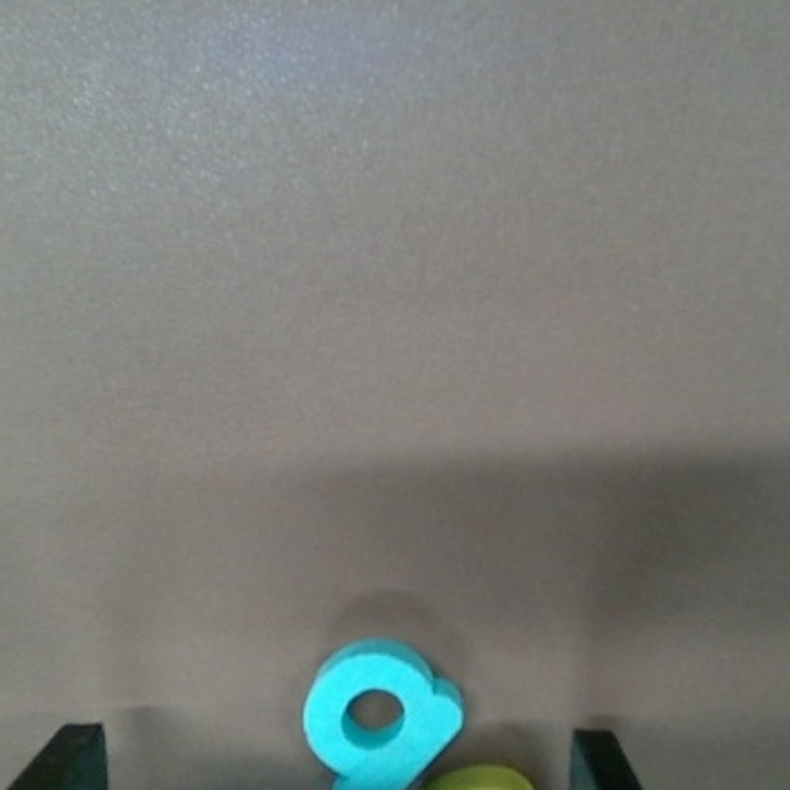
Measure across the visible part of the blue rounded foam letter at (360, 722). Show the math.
Actual size ≈ 2.5 cm
Edge pixels: (315, 680), (415, 775)
Apparent size = √((415 − 315)² + (775 − 680)²) = 138 px
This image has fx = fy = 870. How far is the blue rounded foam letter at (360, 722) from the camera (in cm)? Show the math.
Distance from the camera = focal length × actual size ÷ apparent size = 870 × 2.5 ÷ 138 = 15.8 cm
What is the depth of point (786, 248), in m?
0.143
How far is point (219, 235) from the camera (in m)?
0.149
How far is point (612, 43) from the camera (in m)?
0.140
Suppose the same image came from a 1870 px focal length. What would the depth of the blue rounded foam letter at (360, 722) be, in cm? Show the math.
Distance from the camera = focal length × actual size ÷ apparent size = 1870 × 2.5 ÷ 138 = 33.9 cm
